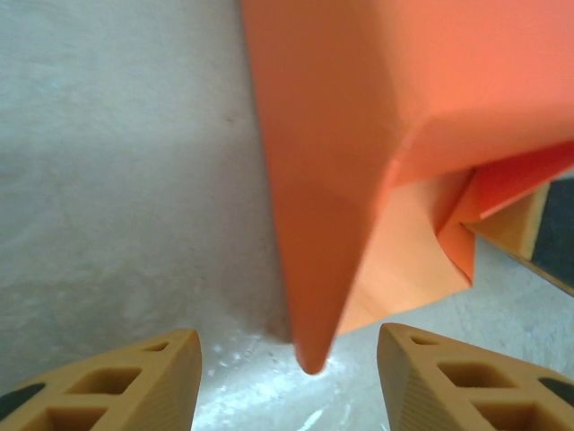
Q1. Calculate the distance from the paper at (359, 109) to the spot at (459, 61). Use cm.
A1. 2.5

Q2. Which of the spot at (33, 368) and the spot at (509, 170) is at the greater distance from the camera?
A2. spot at (509, 170)

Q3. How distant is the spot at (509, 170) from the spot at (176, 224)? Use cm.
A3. 14.9

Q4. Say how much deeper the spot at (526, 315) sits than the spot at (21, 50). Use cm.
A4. 10.6

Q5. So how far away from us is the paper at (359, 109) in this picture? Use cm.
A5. 7.7

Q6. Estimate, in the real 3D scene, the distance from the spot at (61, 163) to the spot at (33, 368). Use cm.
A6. 5.8

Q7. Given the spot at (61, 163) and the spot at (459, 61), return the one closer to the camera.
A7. spot at (459, 61)

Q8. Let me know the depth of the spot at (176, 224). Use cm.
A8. 11.7

